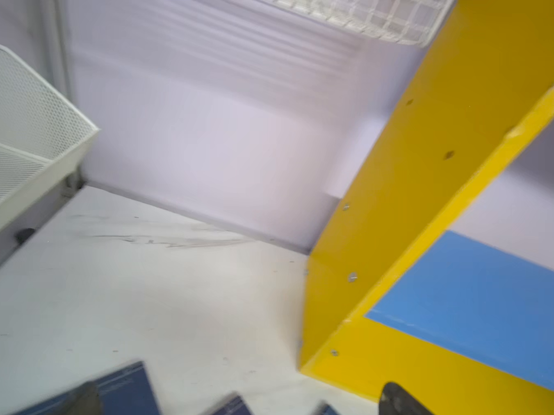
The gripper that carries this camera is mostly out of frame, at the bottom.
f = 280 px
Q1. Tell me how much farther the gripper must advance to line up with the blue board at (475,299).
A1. about 18.3 centimetres

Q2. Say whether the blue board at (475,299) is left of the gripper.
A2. no

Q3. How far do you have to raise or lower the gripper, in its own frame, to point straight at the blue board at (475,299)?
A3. down by 10.3 centimetres

